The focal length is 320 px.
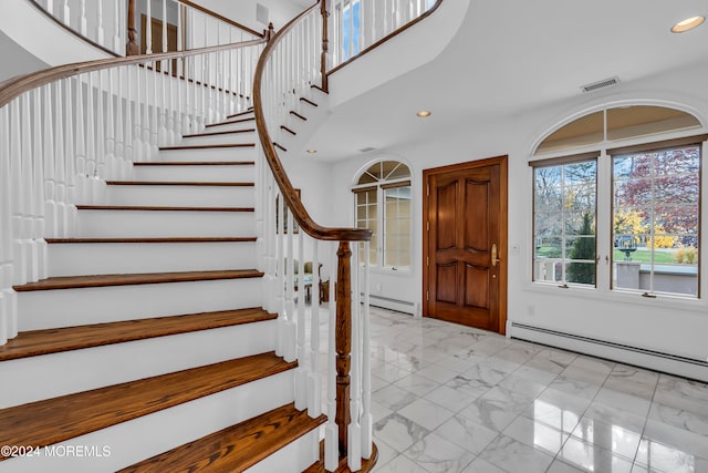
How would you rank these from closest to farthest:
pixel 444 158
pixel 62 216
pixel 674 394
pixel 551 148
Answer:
pixel 62 216, pixel 674 394, pixel 551 148, pixel 444 158

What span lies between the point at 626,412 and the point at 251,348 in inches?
97.1

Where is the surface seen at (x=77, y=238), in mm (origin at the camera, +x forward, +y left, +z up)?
(1663, 1427, -11)

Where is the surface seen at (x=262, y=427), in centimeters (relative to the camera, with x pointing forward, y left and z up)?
(132, 37, -78)

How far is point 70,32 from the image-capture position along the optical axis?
246cm

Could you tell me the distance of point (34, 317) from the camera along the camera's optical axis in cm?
133

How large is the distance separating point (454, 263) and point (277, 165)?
320 cm

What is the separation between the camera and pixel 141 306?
59.4 inches

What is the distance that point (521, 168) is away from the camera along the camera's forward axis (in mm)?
3559

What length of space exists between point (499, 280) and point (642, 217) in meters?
1.41

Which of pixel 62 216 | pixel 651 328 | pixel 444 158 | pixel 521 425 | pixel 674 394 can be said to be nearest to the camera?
pixel 62 216

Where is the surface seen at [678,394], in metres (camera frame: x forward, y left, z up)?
(2.38, -2.40, -1.17)

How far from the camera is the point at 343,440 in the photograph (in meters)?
1.38

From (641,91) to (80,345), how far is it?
13.8ft

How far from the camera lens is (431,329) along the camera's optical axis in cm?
399

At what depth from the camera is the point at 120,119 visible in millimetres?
2283

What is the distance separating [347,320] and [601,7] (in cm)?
226

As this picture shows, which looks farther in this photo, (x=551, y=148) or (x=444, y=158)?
(x=444, y=158)

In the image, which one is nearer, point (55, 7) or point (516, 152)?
point (55, 7)

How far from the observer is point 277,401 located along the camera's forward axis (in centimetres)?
145

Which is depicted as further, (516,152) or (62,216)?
(516,152)

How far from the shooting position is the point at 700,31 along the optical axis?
207 centimetres

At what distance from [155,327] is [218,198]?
1.08 m
